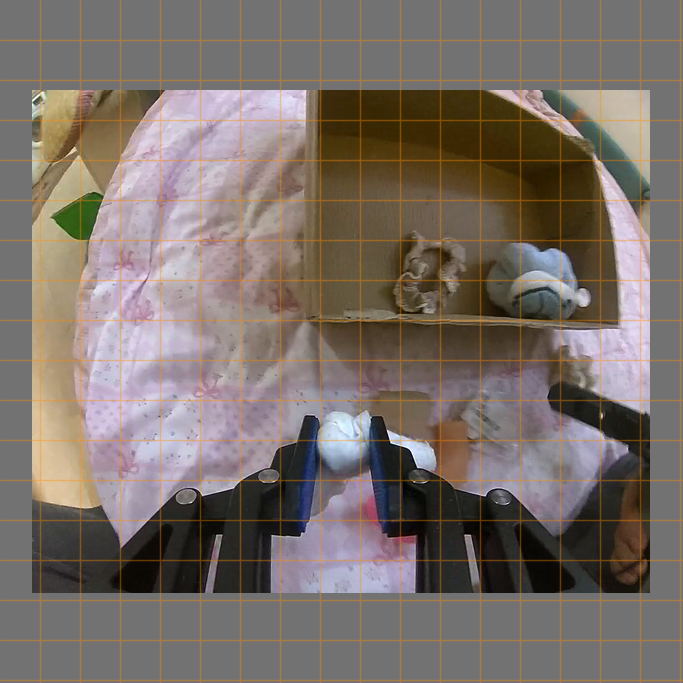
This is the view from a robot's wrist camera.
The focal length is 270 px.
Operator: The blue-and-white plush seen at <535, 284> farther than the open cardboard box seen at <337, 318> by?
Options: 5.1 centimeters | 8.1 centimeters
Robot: 5.1 centimeters
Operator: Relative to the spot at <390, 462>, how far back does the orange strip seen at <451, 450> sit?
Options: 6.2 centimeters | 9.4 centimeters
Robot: 9.4 centimeters
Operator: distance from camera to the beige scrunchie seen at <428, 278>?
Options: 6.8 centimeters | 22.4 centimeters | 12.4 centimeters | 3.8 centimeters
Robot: 22.4 centimeters
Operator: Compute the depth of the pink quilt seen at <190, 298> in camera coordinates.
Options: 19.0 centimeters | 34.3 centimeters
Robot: 19.0 centimeters
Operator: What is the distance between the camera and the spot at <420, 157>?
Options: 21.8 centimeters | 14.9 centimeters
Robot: 21.8 centimeters
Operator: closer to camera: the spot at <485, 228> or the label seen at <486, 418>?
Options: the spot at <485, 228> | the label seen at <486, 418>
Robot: the label seen at <486, 418>
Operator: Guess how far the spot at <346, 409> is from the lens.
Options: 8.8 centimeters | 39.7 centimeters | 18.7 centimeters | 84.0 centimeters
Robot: 18.7 centimeters
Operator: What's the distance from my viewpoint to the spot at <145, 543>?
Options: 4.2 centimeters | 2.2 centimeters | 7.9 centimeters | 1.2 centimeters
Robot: 4.2 centimeters
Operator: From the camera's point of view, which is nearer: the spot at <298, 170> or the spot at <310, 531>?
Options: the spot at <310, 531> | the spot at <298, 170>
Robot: the spot at <310, 531>
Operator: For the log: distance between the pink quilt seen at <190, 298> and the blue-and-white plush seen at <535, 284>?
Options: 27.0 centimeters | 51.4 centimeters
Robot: 27.0 centimeters
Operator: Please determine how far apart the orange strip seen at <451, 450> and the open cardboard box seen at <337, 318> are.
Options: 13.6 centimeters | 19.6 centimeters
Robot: 13.6 centimeters
